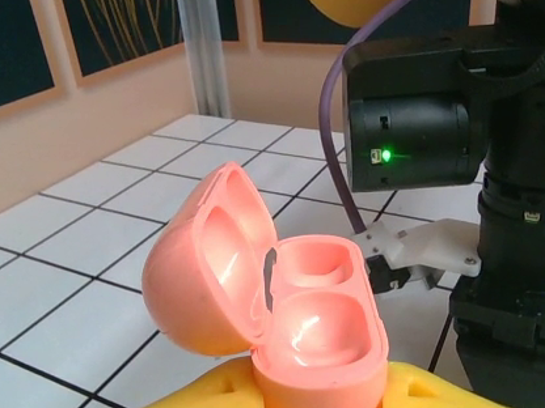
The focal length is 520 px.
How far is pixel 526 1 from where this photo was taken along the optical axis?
0.661ft

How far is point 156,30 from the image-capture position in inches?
30.44

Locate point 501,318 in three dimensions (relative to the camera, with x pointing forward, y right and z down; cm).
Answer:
(24.4, 11.1, 5.6)

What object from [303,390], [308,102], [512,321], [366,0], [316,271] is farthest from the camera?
[308,102]

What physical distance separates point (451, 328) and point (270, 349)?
0.329 meters

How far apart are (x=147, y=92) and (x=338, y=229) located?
1.357 feet

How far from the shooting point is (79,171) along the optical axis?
2.267ft

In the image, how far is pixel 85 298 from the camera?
1.476ft

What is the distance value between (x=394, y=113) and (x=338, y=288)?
0.487 feet

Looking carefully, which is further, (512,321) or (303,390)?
(512,321)

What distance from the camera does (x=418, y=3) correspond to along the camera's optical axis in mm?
672

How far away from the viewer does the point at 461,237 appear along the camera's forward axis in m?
0.298

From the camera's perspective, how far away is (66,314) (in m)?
0.433

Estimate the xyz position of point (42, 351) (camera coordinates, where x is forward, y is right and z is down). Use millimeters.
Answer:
(398, -172, 111)

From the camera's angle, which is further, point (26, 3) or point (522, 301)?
point (26, 3)

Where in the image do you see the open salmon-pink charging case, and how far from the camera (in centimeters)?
[313, 347], 8.5 centimeters

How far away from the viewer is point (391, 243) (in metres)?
0.303

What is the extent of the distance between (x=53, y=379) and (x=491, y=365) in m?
0.292
